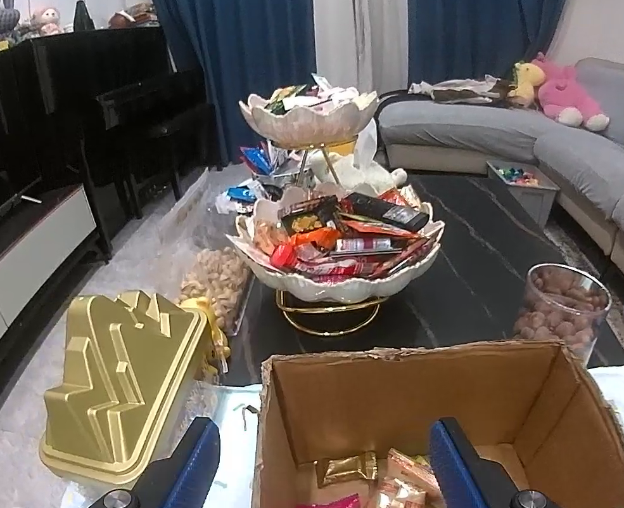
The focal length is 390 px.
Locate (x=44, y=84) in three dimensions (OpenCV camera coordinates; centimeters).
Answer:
(-113.7, -78.9, 127.6)

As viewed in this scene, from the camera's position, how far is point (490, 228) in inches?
29.07

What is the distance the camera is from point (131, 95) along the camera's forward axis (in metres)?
1.541

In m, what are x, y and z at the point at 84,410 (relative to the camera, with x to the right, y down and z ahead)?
(-0.173, 0.109, 0.239)

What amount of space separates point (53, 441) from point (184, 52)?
2.685 meters

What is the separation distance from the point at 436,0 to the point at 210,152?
182.0 cm

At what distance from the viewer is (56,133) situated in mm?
1365

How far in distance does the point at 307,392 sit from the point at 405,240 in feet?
0.855

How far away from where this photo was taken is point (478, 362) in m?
0.261

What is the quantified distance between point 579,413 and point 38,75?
1.913 meters

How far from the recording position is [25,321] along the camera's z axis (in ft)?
3.528

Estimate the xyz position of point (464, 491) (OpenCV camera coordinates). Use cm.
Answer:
(3.6, 5.5, 7.4)

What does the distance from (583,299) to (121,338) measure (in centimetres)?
45.4

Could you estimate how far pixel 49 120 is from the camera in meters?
1.332

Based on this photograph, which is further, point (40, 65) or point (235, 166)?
point (235, 166)

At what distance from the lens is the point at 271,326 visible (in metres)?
0.527

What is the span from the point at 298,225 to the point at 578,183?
125.9cm

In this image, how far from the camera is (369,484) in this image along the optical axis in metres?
0.301

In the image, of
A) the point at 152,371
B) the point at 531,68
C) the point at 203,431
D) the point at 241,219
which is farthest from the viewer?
the point at 531,68

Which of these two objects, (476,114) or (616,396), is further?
(476,114)

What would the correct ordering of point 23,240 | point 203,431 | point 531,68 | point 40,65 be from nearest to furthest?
point 203,431 < point 23,240 < point 40,65 < point 531,68

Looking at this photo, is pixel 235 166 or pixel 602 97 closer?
pixel 602 97

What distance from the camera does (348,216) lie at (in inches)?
20.81
